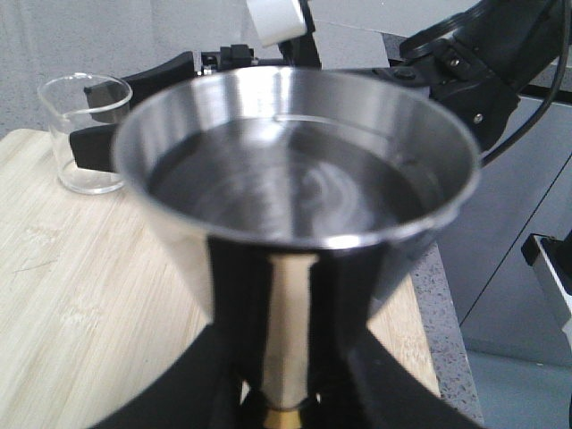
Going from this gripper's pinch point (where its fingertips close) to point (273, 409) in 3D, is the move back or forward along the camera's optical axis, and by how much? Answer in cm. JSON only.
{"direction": "back", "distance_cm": 3.2}

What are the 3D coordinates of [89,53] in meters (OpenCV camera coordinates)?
(-0.215, -0.156, 0.485)

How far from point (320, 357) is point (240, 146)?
0.038m

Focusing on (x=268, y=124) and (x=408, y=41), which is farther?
(x=408, y=41)

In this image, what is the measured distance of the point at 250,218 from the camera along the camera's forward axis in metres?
0.080

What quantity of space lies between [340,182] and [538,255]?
0.520 meters

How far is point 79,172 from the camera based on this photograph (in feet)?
0.947

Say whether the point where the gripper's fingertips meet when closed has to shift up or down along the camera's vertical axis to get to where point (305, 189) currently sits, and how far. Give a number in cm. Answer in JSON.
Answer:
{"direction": "up", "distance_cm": 3.4}

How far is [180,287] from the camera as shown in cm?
23.2

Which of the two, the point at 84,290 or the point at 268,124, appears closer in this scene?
the point at 268,124

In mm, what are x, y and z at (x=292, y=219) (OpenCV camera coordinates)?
(1, 4, 82)

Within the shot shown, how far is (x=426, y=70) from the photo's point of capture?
0.927ft

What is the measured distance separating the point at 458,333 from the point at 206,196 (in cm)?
23.0

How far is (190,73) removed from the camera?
290 mm

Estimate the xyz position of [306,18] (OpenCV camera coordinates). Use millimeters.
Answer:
(10, -90, 224)

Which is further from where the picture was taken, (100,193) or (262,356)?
(100,193)

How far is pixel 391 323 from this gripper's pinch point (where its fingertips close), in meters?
0.134

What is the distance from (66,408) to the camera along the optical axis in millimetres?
177

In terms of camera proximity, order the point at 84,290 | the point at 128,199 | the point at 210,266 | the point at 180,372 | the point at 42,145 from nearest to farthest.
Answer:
the point at 210,266
the point at 180,372
the point at 84,290
the point at 128,199
the point at 42,145

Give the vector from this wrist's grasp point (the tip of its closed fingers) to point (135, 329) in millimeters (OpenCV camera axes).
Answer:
(-71, 30, 93)

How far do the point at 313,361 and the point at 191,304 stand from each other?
0.555ft

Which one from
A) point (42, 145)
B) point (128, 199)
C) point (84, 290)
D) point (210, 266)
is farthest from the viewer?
point (42, 145)

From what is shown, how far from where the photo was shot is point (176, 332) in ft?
0.692

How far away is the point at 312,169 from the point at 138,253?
191 millimetres

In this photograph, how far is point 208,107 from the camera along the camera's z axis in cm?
7.4

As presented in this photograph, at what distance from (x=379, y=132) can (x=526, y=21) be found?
0.229 meters

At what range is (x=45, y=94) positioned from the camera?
25.0cm
